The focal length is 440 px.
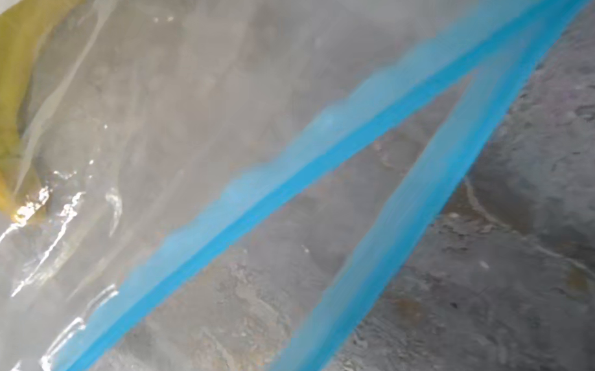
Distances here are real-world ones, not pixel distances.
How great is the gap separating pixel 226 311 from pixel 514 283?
0.102 metres

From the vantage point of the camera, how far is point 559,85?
173mm

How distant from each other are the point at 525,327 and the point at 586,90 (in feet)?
0.236

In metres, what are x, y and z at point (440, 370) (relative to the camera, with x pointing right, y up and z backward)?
(0.046, -0.059, -0.165)

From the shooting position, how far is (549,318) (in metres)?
0.161

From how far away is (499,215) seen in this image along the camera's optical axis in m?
0.170

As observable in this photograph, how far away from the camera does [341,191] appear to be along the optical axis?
0.184 meters

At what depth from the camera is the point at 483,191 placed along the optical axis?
0.565 feet

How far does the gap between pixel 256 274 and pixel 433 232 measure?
67mm

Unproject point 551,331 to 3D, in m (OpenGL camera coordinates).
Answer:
(0.074, -0.043, -0.160)

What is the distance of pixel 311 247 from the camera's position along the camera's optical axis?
0.603ft

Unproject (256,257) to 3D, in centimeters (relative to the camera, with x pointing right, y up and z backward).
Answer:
(-1.9, -2.9, -18.8)

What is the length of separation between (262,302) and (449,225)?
0.073 m

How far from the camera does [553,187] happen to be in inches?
6.60

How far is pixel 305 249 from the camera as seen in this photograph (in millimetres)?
184

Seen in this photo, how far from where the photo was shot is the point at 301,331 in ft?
0.571
